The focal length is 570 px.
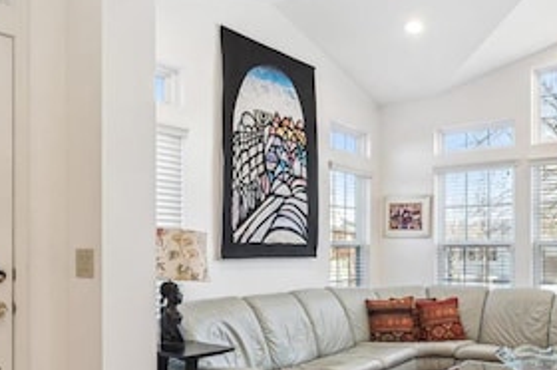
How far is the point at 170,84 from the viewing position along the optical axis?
167 inches

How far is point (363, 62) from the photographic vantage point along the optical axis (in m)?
5.80

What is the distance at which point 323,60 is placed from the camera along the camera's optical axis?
5697mm

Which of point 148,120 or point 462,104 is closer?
point 148,120

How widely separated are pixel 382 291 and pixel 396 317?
454 millimetres

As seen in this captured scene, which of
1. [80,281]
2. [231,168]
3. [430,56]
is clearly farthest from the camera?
[430,56]

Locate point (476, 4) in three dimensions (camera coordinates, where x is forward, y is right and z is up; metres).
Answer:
(4.84, 1.62, 1.44)

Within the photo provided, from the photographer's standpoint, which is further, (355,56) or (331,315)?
(355,56)

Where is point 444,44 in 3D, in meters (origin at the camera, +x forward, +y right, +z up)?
(5.40, 1.53, 1.25)

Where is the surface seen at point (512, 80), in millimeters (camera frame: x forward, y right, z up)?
(5751, 2312, 1000)

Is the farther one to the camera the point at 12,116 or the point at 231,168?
the point at 231,168

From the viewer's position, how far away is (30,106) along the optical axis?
8.43 ft

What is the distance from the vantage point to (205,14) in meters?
4.48

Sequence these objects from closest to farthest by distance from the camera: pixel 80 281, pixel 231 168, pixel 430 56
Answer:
1. pixel 80 281
2. pixel 231 168
3. pixel 430 56

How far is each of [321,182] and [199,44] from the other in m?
1.80

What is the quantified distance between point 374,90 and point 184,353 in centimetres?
412

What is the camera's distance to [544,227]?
217 inches

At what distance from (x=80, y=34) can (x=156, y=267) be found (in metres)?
1.12

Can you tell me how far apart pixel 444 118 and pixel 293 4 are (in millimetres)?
2135

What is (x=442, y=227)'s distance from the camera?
241 inches

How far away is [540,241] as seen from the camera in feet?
18.1

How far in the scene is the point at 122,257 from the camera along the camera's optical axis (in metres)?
2.52

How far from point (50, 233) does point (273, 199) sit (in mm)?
2465
